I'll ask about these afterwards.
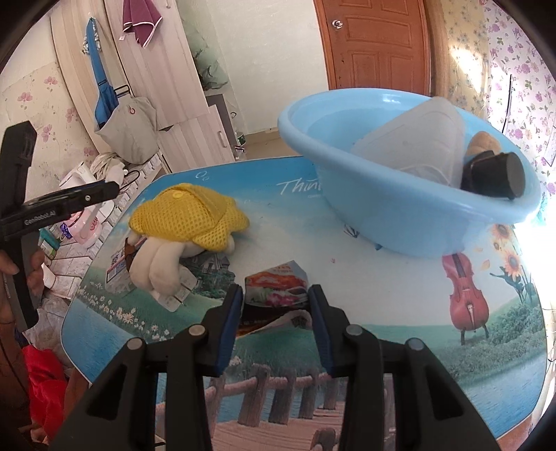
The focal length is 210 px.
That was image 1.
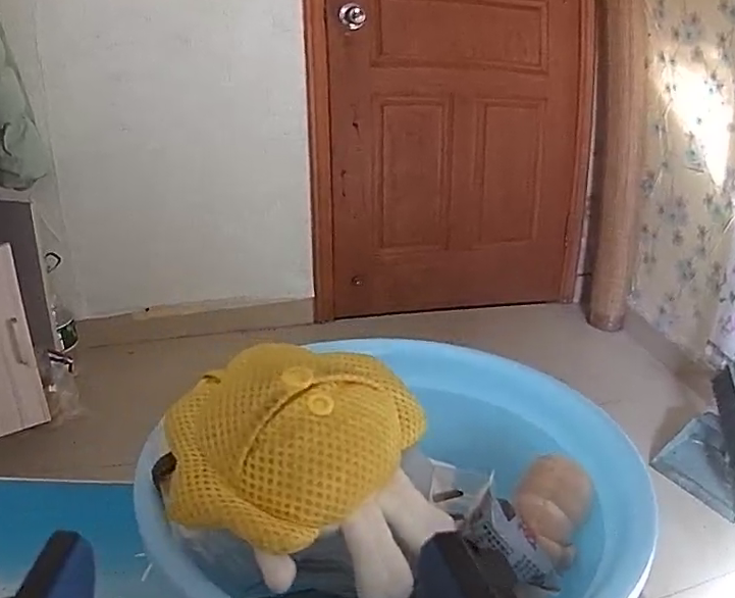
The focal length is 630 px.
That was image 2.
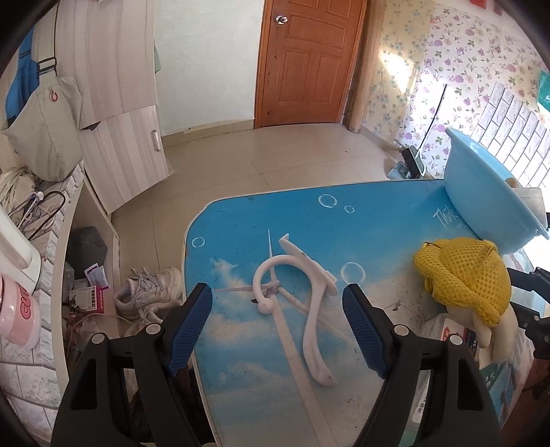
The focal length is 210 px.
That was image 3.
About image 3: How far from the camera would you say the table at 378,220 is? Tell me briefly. Roughly 19.3 cm from the viewpoint.
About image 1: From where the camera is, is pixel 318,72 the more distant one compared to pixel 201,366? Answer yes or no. Yes
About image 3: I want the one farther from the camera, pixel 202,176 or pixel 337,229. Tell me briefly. Probably pixel 202,176.
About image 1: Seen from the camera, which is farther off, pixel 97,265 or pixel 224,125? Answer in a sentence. Pixel 224,125 is further.
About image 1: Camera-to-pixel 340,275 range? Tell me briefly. 15.9 cm or so.
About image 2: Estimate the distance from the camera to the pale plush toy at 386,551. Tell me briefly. Depth: 22.3 cm.
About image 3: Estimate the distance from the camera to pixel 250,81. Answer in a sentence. Its depth is about 117.8 cm.
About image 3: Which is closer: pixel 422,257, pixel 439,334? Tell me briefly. Going with pixel 439,334.
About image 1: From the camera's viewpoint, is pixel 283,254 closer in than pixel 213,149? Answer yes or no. Yes
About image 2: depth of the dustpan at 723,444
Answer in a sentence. I'd estimate 126.8 cm.
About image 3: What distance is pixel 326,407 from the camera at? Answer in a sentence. I'd say 8.8 cm.
